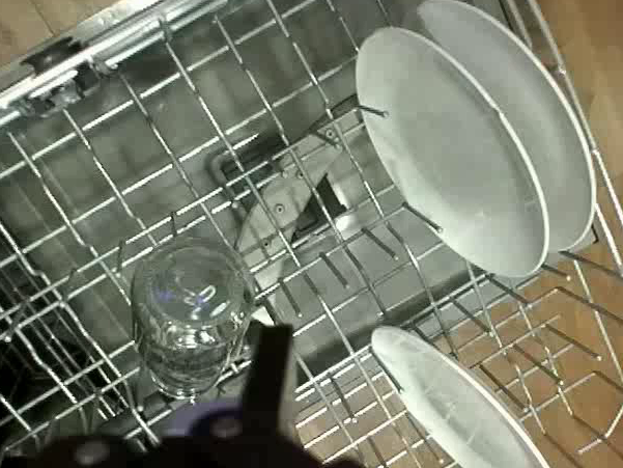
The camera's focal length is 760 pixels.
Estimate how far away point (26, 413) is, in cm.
62.3
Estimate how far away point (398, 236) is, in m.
0.625
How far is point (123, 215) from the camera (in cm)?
58.3
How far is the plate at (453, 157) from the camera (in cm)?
52.6
